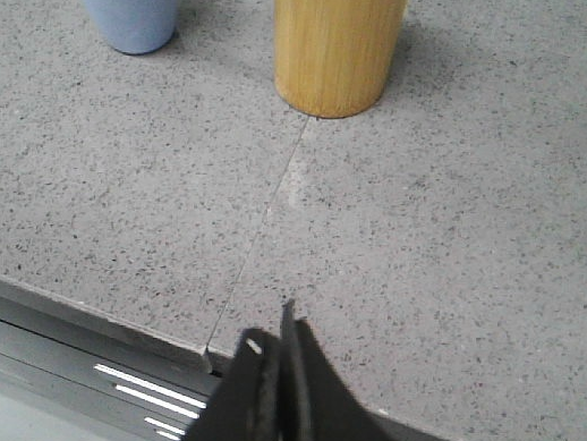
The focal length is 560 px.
Compare the spot at pixel (194,225) with the spot at pixel (401,70): which one is closer to the camera?
(A) the spot at pixel (194,225) (B) the spot at pixel (401,70)

A

Given the spot at pixel (521,378) and the spot at pixel (411,65), return the one farther from the camera.
(A) the spot at pixel (411,65) (B) the spot at pixel (521,378)

A

How far is the spot at pixel (386,310) located from the spot at pixel (401,70)?
(A) 3.4in (B) 7.4in

B

I want to know how far the spot at pixel (94,104) is from the camera.
(A) 15.2in (B) 96.0in (C) 28.1in (D) 52.0in

A

Can you tell if the spot at pixel (386,310) is more than 7in away from the camera?
(A) Yes (B) No

A

